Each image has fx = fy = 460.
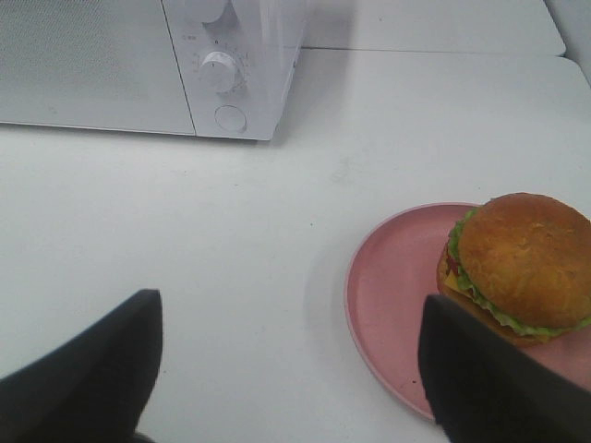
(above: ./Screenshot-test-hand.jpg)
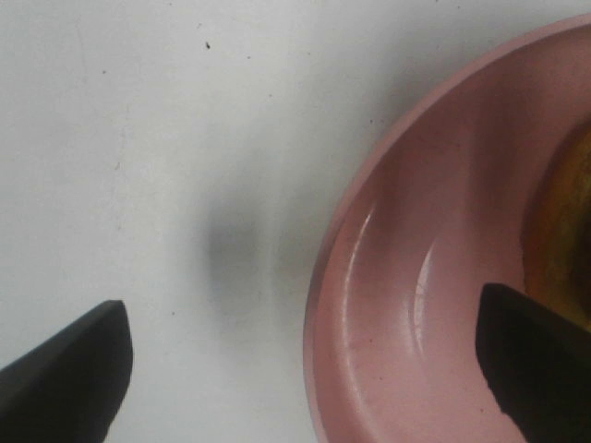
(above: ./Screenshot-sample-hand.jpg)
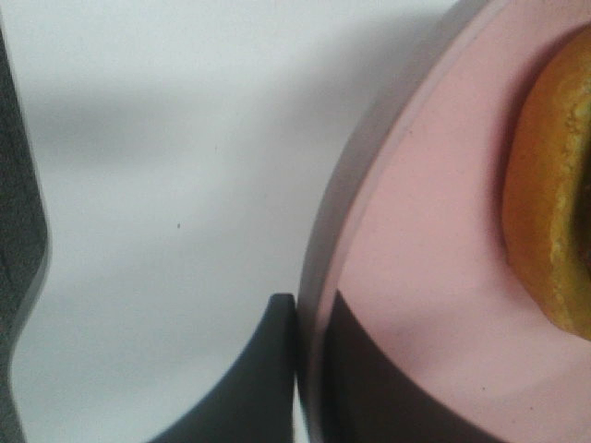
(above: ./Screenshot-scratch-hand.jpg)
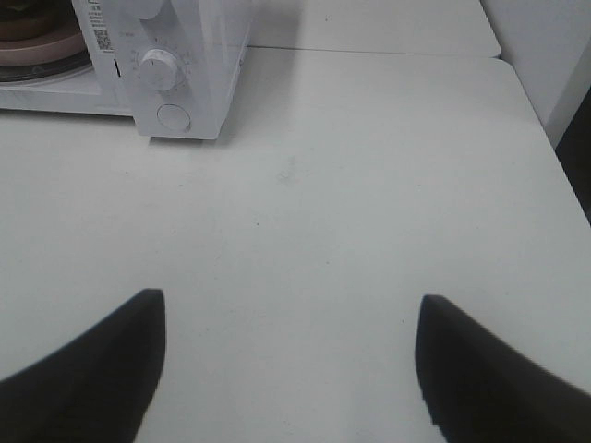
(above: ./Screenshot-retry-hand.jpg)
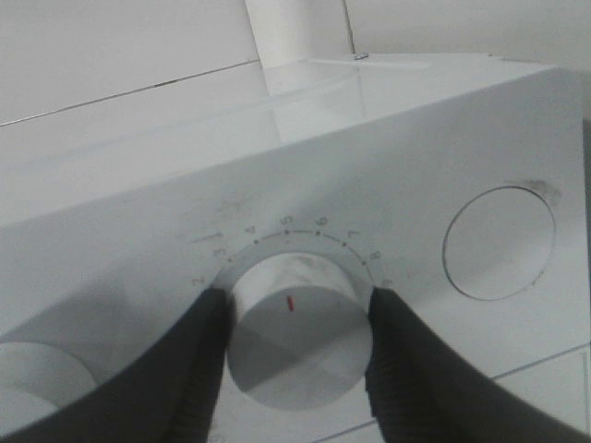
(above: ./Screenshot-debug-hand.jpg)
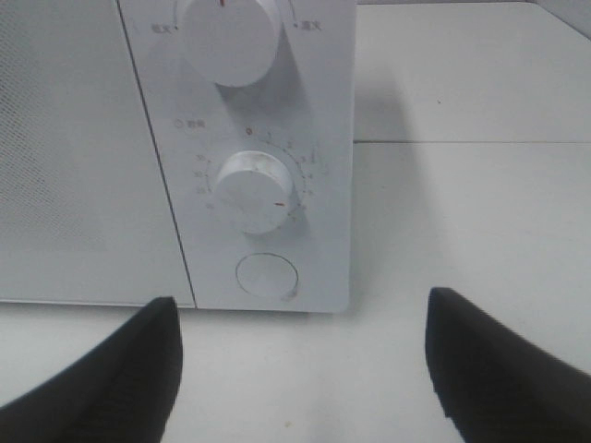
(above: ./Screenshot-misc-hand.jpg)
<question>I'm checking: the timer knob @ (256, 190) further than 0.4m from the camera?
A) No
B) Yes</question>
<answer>A) No</answer>
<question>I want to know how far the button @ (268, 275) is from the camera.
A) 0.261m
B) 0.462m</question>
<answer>A) 0.261m</answer>
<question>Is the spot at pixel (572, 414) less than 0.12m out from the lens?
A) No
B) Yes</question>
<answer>B) Yes</answer>
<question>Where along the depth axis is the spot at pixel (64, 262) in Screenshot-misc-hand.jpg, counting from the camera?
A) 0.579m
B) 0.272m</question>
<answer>B) 0.272m</answer>
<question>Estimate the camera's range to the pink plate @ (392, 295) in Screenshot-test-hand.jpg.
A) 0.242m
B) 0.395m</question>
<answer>B) 0.395m</answer>
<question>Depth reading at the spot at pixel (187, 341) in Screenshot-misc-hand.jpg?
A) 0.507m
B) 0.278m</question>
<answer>B) 0.278m</answer>
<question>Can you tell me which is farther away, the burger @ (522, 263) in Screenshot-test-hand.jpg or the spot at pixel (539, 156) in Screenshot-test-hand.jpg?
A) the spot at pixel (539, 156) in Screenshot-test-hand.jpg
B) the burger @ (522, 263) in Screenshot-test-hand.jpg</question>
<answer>A) the spot at pixel (539, 156) in Screenshot-test-hand.jpg</answer>
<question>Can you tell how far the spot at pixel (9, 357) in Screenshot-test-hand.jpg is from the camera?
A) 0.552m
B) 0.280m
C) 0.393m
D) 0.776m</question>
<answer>C) 0.393m</answer>
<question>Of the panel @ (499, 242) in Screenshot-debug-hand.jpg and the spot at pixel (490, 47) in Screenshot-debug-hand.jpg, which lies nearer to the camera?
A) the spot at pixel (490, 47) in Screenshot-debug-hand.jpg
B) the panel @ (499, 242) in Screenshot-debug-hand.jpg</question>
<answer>B) the panel @ (499, 242) in Screenshot-debug-hand.jpg</answer>
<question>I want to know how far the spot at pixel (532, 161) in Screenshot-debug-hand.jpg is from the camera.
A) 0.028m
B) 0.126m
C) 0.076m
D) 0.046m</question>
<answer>B) 0.126m</answer>
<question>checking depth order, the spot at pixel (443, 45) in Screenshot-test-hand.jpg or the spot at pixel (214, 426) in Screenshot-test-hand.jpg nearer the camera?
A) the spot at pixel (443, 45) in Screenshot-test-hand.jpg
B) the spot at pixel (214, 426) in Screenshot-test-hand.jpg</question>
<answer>B) the spot at pixel (214, 426) in Screenshot-test-hand.jpg</answer>
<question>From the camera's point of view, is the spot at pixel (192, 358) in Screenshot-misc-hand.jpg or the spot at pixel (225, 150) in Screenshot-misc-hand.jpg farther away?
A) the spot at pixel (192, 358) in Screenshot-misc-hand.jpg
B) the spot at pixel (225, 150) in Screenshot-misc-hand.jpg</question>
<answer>A) the spot at pixel (192, 358) in Screenshot-misc-hand.jpg</answer>
